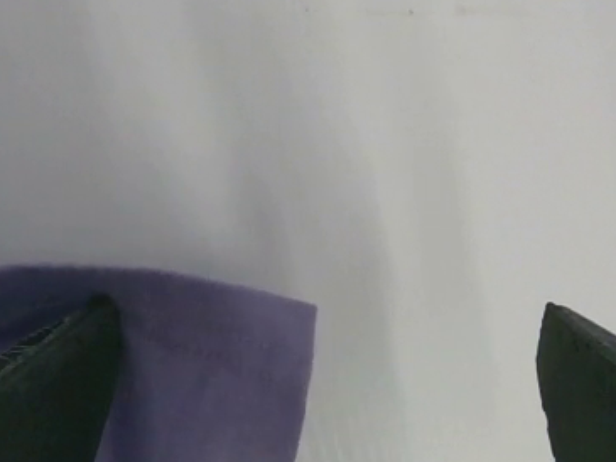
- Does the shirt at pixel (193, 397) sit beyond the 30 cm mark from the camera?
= No
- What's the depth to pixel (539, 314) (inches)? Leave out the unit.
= 9.2
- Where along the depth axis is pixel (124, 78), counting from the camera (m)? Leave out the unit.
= 0.164
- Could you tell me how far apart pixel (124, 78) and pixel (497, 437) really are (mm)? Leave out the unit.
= 146
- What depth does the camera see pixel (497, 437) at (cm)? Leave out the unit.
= 21.5
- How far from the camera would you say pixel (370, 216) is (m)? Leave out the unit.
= 0.200
